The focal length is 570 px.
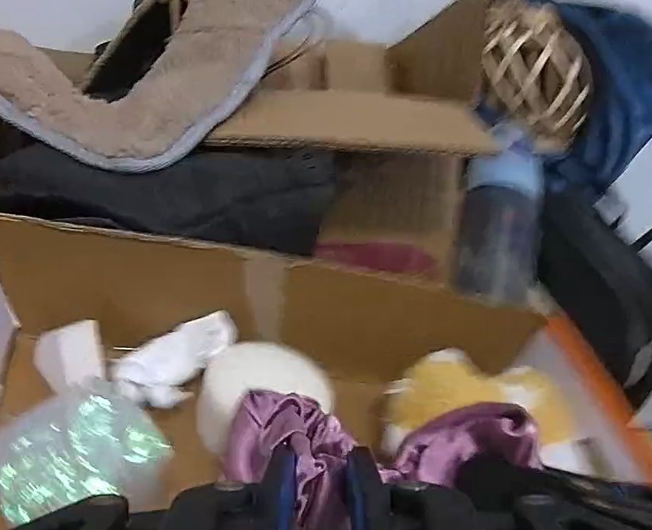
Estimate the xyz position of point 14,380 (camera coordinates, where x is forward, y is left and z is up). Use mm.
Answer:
(236, 146, -51)

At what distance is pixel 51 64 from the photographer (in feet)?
1.169

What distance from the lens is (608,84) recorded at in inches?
25.82

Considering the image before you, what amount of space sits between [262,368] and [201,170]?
0.371 feet

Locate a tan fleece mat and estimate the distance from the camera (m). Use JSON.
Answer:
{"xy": [198, 76], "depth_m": 0.372}

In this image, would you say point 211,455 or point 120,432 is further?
point 211,455

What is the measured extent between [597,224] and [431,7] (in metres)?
0.373

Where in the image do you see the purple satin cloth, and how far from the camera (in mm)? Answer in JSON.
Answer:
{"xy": [322, 496], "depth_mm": 133}

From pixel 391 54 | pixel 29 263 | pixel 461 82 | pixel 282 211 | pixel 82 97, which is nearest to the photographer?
pixel 29 263

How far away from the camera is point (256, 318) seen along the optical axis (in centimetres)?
28.4

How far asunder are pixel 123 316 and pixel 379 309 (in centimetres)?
13.1

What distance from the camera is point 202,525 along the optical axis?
0.279 feet

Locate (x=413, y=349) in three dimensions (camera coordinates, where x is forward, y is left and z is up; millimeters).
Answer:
(317, -49, -47)

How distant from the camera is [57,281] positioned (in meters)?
0.248

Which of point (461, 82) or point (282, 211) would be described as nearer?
point (282, 211)

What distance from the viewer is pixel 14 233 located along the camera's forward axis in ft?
0.756

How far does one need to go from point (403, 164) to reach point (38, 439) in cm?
34.6

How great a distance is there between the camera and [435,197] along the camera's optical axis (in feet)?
1.488

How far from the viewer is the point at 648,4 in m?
0.796

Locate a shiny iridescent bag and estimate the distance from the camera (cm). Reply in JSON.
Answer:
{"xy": [76, 446], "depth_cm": 16.4}
